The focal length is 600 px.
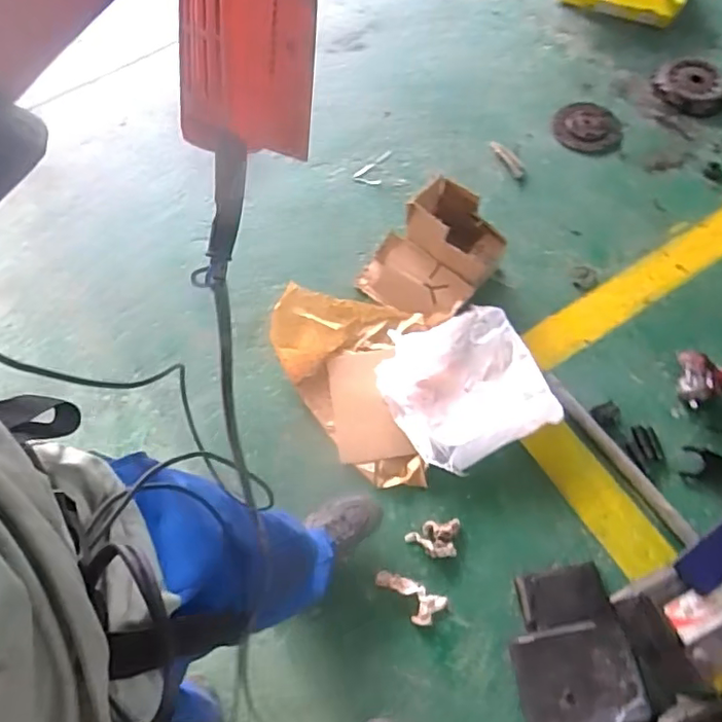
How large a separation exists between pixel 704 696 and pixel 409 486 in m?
0.64

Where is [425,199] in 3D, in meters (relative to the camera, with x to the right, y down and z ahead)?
(0.159, -0.401, 1.473)

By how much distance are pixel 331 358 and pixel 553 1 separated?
1.36 metres

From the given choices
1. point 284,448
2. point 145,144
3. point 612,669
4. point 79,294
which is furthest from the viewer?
point 145,144

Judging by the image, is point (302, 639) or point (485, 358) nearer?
point (302, 639)

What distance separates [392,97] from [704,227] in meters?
0.94

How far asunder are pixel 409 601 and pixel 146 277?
1.05 m

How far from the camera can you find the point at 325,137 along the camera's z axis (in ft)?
5.57

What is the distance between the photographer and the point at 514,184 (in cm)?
162.0

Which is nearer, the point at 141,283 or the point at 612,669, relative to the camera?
the point at 612,669

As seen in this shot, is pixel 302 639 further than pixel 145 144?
No

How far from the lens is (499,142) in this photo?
168.5 cm

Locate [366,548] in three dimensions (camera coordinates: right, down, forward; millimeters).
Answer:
(12, 397, 1260)

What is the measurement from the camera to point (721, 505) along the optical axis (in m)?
1.29

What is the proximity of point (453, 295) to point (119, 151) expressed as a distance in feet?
3.45

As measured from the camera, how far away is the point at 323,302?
1455 mm

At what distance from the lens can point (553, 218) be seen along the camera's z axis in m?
1.59

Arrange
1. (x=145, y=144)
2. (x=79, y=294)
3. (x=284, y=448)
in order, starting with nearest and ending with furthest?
(x=284, y=448) < (x=79, y=294) < (x=145, y=144)

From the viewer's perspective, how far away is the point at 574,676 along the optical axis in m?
1.10

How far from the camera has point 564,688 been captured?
3.598 feet

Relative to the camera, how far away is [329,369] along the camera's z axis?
1.42 meters

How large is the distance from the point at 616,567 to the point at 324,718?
0.65 m

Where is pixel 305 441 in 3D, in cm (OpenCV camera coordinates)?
(-12.7, 18.6, 137.0)
